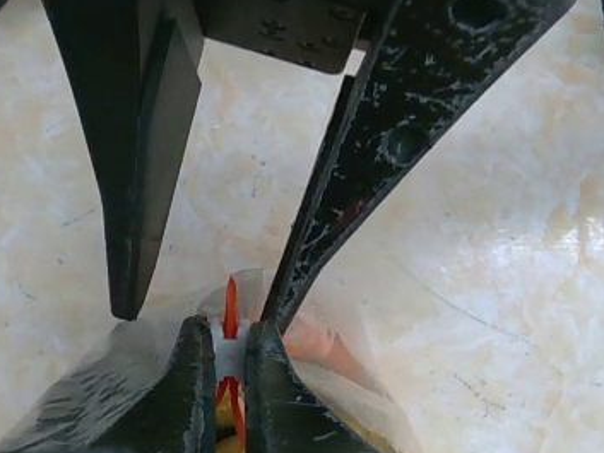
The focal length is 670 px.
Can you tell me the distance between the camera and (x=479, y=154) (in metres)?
0.419

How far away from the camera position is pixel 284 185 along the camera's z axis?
41.3cm

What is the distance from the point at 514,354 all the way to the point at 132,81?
31.6 cm

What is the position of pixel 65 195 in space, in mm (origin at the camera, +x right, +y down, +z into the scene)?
(-149, -20, 410)

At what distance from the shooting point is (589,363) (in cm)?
38.4

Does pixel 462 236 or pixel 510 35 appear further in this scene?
pixel 462 236

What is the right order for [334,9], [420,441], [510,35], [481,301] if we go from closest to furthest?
[510,35]
[334,9]
[420,441]
[481,301]

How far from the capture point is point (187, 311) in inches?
15.34

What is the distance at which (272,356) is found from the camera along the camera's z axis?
4.75 inches

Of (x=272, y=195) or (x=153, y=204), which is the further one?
(x=272, y=195)

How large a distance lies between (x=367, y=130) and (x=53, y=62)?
37.4cm

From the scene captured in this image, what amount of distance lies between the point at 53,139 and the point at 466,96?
1.193ft

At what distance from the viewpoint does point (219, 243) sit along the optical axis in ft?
1.318

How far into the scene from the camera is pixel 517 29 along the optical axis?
9.6 centimetres

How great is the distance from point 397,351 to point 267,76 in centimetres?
19.1

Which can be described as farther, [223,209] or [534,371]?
[223,209]

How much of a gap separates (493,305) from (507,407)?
0.057m

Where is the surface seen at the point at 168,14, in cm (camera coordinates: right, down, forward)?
(-2.6, -4.0, 12.6)

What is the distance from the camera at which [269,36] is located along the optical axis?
16.7 cm

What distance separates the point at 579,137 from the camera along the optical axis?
423mm

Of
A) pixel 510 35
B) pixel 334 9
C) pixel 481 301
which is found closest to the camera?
pixel 510 35

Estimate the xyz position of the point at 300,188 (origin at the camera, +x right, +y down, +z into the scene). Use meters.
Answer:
(-0.002, -0.023, 0.412)

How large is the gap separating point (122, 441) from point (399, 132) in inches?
2.81
